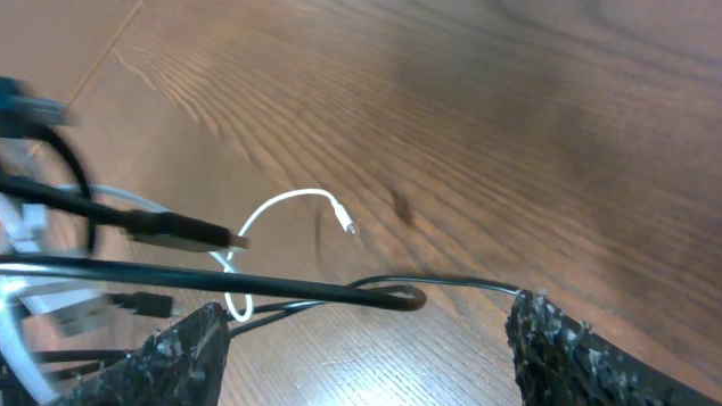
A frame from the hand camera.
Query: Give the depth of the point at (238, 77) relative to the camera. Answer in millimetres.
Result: about 465mm
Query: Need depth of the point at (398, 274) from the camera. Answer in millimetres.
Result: about 267mm
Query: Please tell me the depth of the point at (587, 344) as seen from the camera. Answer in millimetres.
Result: about 76mm
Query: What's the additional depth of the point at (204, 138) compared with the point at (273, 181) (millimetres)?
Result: about 88mm
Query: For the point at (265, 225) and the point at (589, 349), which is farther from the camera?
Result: the point at (265, 225)
